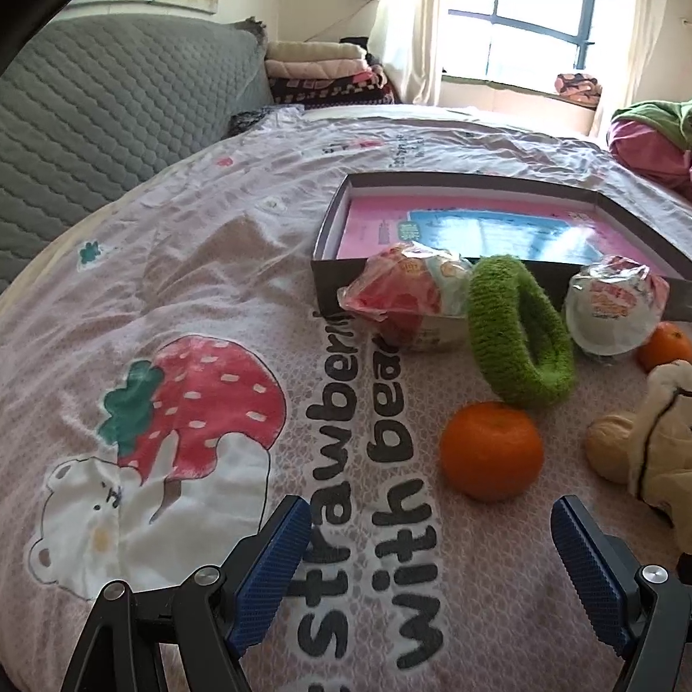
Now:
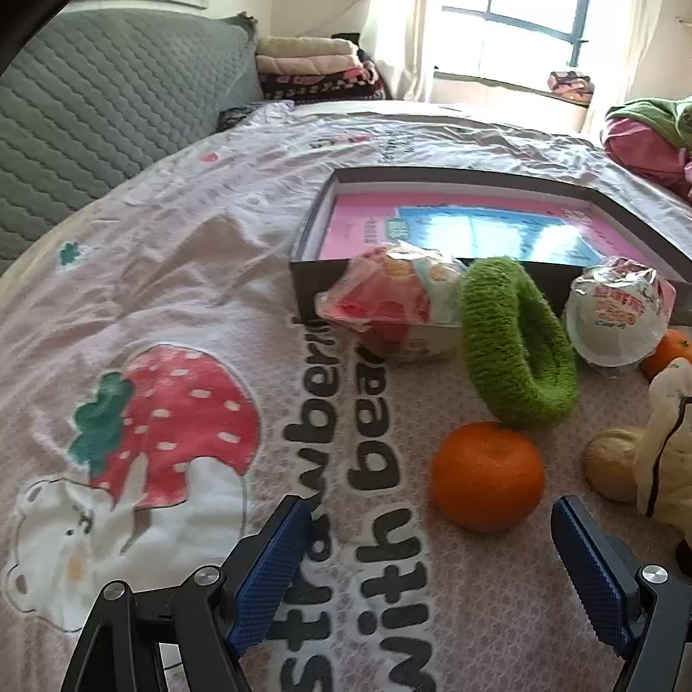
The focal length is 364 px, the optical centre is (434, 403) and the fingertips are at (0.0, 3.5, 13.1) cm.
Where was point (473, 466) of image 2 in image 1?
[478, 442]
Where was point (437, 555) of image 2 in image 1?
[446, 520]
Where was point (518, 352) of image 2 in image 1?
[518, 337]
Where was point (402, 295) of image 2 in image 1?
[415, 289]
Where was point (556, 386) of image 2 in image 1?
[555, 371]
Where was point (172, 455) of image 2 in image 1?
[202, 432]
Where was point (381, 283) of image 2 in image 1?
[396, 279]
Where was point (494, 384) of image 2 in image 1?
[496, 365]
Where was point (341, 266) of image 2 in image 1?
[360, 264]
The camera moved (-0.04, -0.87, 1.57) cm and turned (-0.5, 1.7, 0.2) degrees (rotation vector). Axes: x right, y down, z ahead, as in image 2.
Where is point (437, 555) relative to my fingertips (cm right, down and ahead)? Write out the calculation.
Match in image 1: (446, 520)
Lens distortion: too large to triangulate
Estimated depth ≈ 11.4 cm
Right of the camera ≈ 0.1 cm
Down from the camera ≈ 5.1 cm
Offset = (right, down, depth) - fingertips = (0.1, 5.1, 11.4) - (0.0, 3.5, 13.1) = (0.1, 1.6, -1.7) cm
Between the fingers? maybe
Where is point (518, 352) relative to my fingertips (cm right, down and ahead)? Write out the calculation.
Match in image 1: (518, 337)
Lens distortion: small
Corrected for the turn = (518, 337) rotated by (0.5, -1.7, -0.2) degrees = (507, 334)
Parallax in y = 334 - 352 = -18 px
Pixels from centre = 334 - 403 = -69 px
Depth = (focal length · move down - pixels from centre · move ahead) / parallax = (364 · (-0.87) - (-69) · 1.57) / (-18) = (-316.68 - (-108.33)) / (-18) = -208.35 / (-18) = 11.6 cm
Right of the camera = (x - centre x) · depth / focal length = (518 - 434) · 11.6 / 364 = 2.7 cm
Down from the camera = (y - centre y) · depth / focal length = (352 - 403) · 11.6 / 364 = -1.6 cm
Offset = (right, down, depth) - fingertips = (2.7, -1.6, 11.6) - (0.0, 3.5, 13.1) = (2.7, -5.1, -1.5) cm
Between the fingers? no
